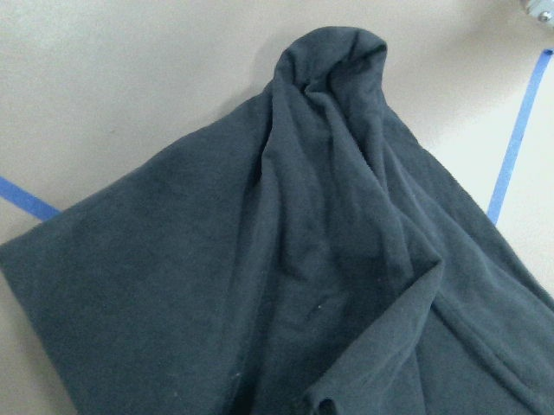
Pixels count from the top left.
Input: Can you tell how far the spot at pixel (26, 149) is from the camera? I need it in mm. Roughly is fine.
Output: around 244 mm
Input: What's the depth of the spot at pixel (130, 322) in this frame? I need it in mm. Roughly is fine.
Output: around 201 mm
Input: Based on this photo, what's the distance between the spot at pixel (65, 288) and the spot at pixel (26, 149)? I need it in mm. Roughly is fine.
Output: around 98 mm
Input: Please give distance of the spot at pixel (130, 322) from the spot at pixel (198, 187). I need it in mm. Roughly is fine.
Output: around 80 mm
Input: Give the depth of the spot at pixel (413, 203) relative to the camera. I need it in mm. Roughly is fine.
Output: around 263 mm
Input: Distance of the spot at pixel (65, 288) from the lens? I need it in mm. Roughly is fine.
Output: around 203 mm
